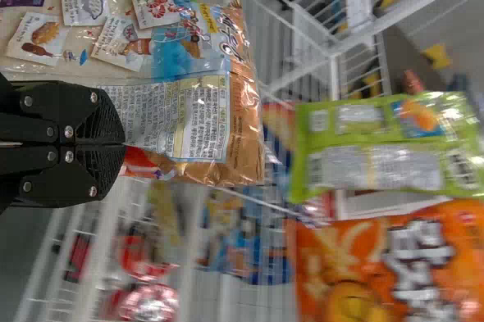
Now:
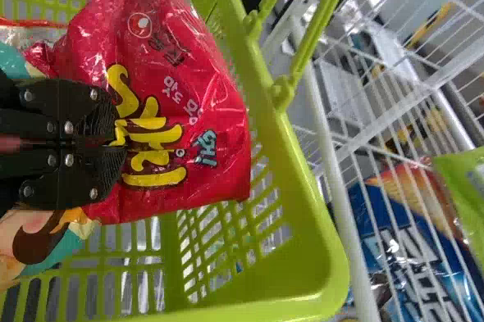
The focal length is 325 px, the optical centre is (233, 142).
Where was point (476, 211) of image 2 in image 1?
[303, 138]
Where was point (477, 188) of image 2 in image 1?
[307, 125]
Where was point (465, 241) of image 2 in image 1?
[294, 155]
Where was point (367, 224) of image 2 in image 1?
hidden
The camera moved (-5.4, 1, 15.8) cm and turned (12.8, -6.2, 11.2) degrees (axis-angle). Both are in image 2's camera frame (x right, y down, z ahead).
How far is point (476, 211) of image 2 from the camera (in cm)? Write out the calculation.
Same point in image 1: (303, 138)
Lens distortion: small
Corrected for the turn = (303, 138) rotated by (-12.8, 6.2, -11.2) degrees = (347, 194)
Parallax in x = 347 − 476 = -129 px
Pixels from centre = 347 − 233 = 114 px
Depth = (focal length × move right − pixels from centre × move ahead) / parallax = (325 × (-5.4) − 114 × 15.8) / (-129) = (-1755 − 1801.2) / (-129) = -3556.2 / (-129) = 27.6 cm
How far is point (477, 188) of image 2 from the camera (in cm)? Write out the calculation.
Same point in image 1: (307, 125)
Lens distortion: small
Corrected for the turn = (307, 125) rotated by (-12.8, 6.2, -11.2) degrees = (348, 180)
Parallax in x = 348 − 477 = -129 px
Pixels from centre = 348 − 233 = 115 px
Depth = (focal length × move right − pixels from centre × move ahead) / parallax = (325 × (-5.4) − 115 × 15.8) / (-129) = (-1755 − 1817) / (-129) = -3572 / (-129) = 27.7 cm
